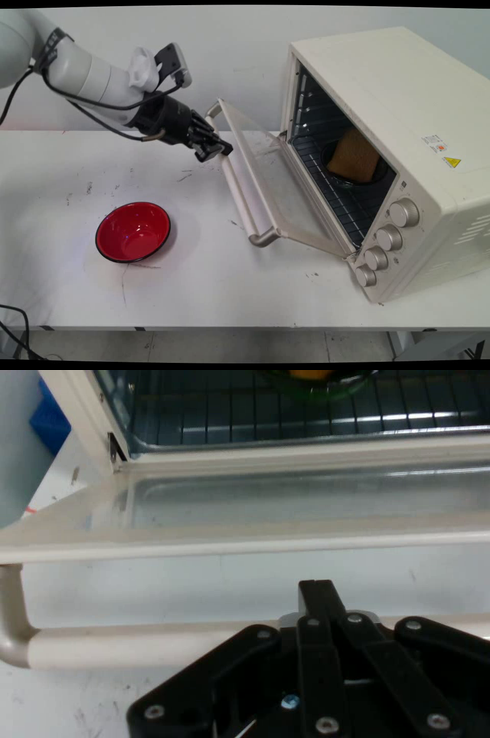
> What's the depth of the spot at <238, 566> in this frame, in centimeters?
43.7
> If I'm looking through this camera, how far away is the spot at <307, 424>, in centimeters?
47.0
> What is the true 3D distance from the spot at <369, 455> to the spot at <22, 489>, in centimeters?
49.3
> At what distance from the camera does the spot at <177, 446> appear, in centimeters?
44.2
